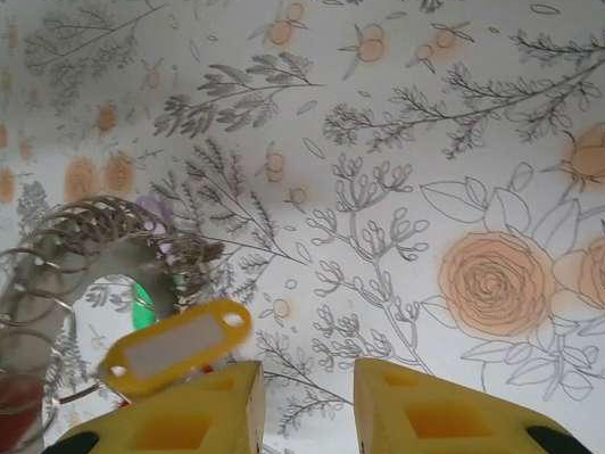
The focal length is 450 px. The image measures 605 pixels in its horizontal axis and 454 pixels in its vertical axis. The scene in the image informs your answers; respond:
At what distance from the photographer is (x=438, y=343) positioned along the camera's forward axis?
17.6cm

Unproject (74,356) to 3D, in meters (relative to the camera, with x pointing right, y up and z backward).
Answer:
(-0.162, -0.092, -0.317)

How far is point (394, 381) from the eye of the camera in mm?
81

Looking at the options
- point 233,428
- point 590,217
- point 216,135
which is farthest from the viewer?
point 216,135

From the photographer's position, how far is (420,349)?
0.180 metres

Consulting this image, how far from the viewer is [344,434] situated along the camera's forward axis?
0.666ft

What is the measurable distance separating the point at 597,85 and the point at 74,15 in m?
0.303

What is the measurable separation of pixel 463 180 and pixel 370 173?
1.49 inches

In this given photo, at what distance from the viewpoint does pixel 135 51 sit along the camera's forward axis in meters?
0.258

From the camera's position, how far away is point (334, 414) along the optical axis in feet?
0.672

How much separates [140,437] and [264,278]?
0.504ft

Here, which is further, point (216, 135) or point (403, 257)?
point (216, 135)

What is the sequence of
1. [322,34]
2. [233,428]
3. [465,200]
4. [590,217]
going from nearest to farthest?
[233,428]
[590,217]
[465,200]
[322,34]

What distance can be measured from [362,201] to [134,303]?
0.164 m

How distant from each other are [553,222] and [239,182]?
0.140 meters

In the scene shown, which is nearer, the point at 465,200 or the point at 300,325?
the point at 465,200

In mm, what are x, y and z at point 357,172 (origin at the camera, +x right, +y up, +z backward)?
(23, 23, -189)

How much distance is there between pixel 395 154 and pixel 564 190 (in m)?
0.062

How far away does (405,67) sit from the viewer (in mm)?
174

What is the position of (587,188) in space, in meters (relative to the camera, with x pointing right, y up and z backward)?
(0.094, 0.013, -0.145)

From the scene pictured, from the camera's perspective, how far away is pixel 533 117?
15.1 centimetres

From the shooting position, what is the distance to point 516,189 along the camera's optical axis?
0.156 meters
